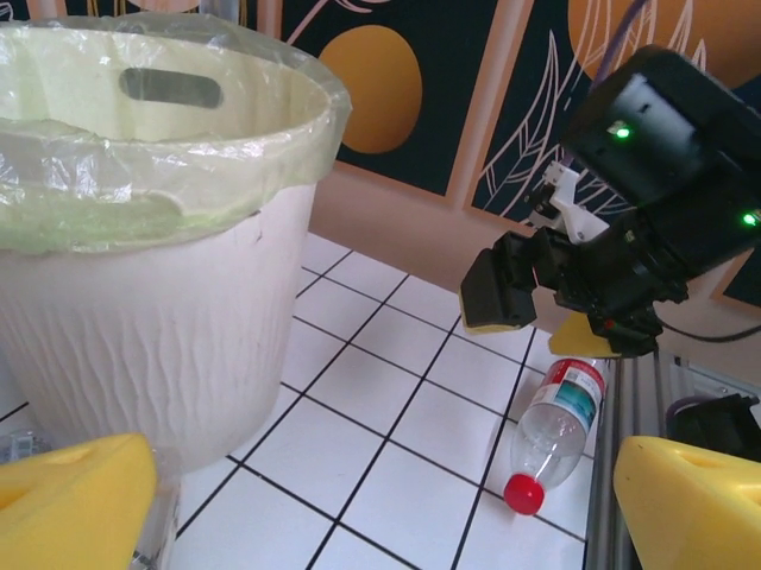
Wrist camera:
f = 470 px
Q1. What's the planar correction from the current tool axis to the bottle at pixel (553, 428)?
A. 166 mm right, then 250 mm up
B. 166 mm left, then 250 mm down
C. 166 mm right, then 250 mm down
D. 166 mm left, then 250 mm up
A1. C. 166 mm right, then 250 mm down

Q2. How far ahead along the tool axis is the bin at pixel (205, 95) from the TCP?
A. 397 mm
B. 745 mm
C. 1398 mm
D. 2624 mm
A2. A. 397 mm

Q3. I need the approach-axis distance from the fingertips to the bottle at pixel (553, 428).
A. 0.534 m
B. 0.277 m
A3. B. 0.277 m

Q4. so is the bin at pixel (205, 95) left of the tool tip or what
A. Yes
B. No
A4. A. Yes

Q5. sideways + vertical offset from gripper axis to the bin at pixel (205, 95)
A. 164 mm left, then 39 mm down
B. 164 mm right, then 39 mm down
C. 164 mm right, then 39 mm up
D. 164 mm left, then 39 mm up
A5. D. 164 mm left, then 39 mm up

